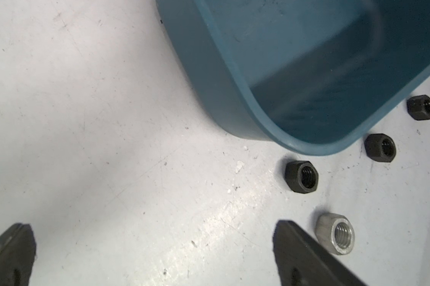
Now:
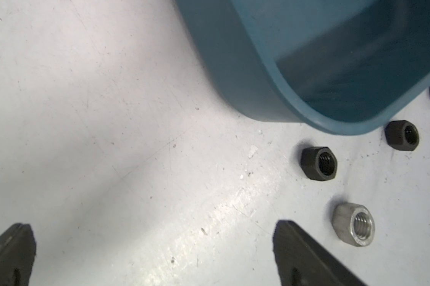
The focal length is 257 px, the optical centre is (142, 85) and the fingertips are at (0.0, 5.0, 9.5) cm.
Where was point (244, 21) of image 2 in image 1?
[223, 55]
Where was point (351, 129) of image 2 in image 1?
[321, 150]
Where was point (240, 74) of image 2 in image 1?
[223, 99]
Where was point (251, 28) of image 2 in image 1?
[229, 61]
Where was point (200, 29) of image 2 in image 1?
[187, 56]
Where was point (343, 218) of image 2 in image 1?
[325, 228]
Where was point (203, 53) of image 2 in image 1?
[191, 77]
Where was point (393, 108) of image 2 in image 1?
[366, 125]
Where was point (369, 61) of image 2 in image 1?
[347, 79]
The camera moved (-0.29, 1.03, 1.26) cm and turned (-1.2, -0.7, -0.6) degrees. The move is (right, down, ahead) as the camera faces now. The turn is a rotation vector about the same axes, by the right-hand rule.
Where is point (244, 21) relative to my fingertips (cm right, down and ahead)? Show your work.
Same point in image 1: (223, 55)
Lens distortion: small
Without the rotation = (223, 55) rotated by (1.2, 0.7, 0.6) degrees = (227, 50)
Parallax in y = 50 - 21 = 29 px
Pixels from centre = 50 - 85 = -35 px
Depth = (focal length · move down - pixels from centre · move ahead) / parallax = (257 · 1.03 - (-35) · 1.26) / 29 = (264.71 - (-44.1)) / 29 = 308.81 / 29 = 10.6 cm
Right of the camera ≈ 4.2 cm
Down from the camera ≈ -2.5 cm
Offset = (right, down, depth) - fingertips = (4.2, -2.5, 10.6) - (0.0, 5.0, 9.5) = (4.2, -7.5, 1.1) cm
Between the fingers? no
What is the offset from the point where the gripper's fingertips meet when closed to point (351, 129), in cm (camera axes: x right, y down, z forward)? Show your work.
Same point in image 1: (321, 150)
Lens distortion: small
Without the rotation = (321, 150) rotated by (1.2, 0.7, 0.6) degrees = (324, 147)
Parallax in x = 324 - 351 = -27 px
Pixels from centre = 324 - 142 = 182 px
Depth = (focal length · move right - pixels from centre · move ahead) / parallax = (257 · (-0.29) - 182 · 1.26) / (-27) = (-74.53 - 229.32) / (-27) = -303.85 / (-27) = 11.3 cm
Right of the camera = (x - centre x) · depth / focal length = (351 - 142) · 11.3 / 257 = 9.2 cm
Down from the camera = (y - centre y) · depth / focal length = (129 - 85) · 11.3 / 257 = 1.9 cm
Offset = (right, down, depth) - fingertips = (9.2, 1.9, 11.3) - (0.0, 5.0, 9.5) = (9.2, -3.1, 1.8) cm
Between the fingers? no
